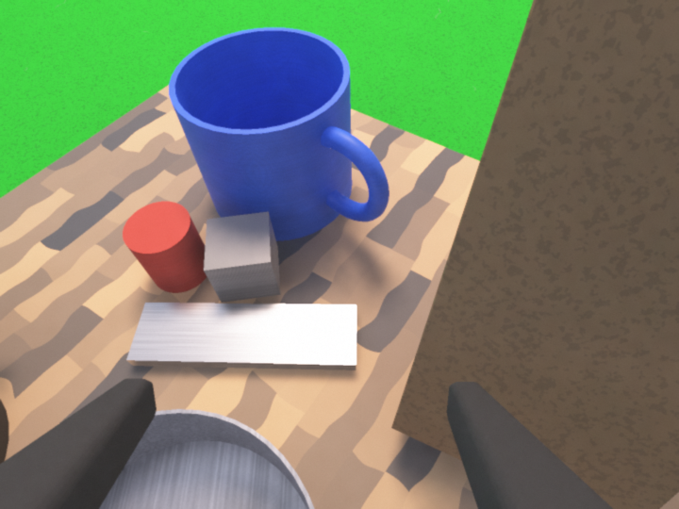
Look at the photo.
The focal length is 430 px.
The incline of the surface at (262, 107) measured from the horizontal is 90 degrees.
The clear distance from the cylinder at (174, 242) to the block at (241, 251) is 6 mm.
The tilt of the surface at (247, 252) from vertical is 90 degrees.
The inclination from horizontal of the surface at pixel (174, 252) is 90 degrees.
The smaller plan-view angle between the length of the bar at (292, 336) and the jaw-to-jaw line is 1 degree.
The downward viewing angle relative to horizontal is 55 degrees.
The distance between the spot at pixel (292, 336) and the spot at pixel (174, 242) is 72 mm.
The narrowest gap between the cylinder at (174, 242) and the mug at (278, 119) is 20 mm.
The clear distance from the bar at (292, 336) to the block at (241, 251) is 4 mm.
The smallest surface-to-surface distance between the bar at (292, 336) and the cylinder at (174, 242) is 10 mm.
